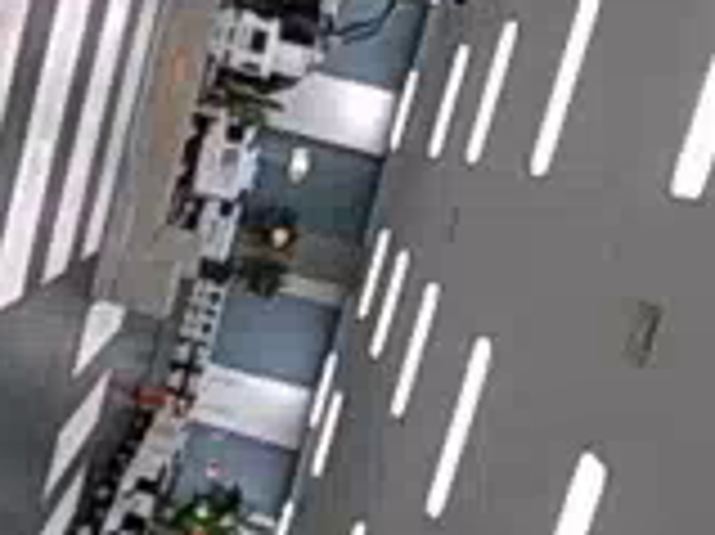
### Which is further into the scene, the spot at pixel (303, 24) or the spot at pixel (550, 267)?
The spot at pixel (303, 24), by depth.

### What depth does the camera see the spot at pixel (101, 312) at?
That's 7.34 m.

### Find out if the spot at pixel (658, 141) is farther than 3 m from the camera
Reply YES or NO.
YES.

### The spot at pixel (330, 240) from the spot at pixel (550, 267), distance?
I get 9.61 m.

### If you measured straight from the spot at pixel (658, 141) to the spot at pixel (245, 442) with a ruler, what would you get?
11.72 m

